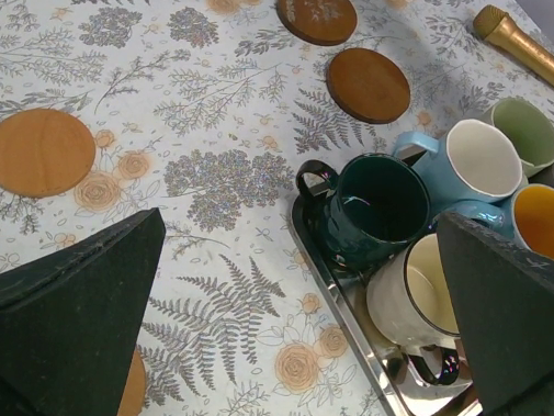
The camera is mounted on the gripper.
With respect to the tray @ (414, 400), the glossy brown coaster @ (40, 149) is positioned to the left in the frame.
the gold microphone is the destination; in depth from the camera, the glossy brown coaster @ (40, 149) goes farther
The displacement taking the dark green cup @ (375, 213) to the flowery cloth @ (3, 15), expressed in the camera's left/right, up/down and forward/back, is 38.5 centimeters left, 20.5 centimeters up and 0.4 centimeters back.
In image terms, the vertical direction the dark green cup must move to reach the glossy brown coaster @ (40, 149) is up.
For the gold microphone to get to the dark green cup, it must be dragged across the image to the left.
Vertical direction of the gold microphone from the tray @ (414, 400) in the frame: up
